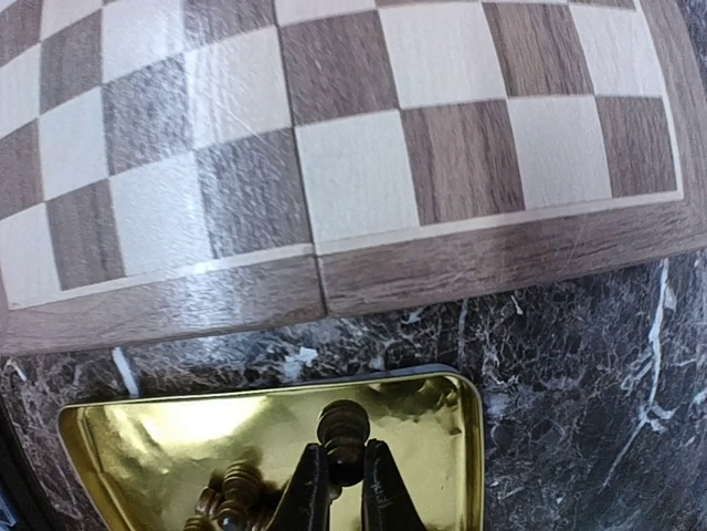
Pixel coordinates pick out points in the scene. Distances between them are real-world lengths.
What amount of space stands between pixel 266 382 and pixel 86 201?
0.288 ft

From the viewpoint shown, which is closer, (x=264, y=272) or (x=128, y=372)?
(x=264, y=272)

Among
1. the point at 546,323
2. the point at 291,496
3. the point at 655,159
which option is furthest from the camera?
the point at 546,323

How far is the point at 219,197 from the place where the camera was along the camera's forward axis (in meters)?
0.096

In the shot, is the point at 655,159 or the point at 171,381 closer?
the point at 655,159

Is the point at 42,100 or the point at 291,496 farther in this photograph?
the point at 42,100

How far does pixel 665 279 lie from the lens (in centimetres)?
12.6

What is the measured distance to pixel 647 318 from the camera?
0.128 meters

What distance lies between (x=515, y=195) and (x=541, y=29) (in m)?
0.051

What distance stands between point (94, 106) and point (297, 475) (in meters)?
0.118

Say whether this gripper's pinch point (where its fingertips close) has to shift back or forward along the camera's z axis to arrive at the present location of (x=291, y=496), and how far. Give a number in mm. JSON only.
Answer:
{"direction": "back", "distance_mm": 27}

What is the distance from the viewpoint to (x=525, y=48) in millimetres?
86

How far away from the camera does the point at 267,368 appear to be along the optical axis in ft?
0.432

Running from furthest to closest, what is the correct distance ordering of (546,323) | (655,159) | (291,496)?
(546,323), (655,159), (291,496)

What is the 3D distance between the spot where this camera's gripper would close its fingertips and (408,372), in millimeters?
40

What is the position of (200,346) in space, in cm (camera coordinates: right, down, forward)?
(-5.3, 3.0, 13.1)

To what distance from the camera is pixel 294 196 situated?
9.6 centimetres

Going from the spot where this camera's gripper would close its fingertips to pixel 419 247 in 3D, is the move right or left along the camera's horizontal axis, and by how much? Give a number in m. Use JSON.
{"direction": "right", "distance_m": 0.019}

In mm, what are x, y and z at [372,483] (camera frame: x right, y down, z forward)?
(6, 46, 71)

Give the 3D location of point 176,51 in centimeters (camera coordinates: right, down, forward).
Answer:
(-4.8, -6.2, 9.0)

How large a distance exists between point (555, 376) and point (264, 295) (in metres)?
0.117

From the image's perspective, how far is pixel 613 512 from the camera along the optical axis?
145 millimetres

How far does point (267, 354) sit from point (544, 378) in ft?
0.353

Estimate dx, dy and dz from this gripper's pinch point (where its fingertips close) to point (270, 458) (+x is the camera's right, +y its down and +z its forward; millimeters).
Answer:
(-29, 24, 41)

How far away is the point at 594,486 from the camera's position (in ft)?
0.463

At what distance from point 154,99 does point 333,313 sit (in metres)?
0.080

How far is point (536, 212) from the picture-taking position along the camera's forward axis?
3.64 inches
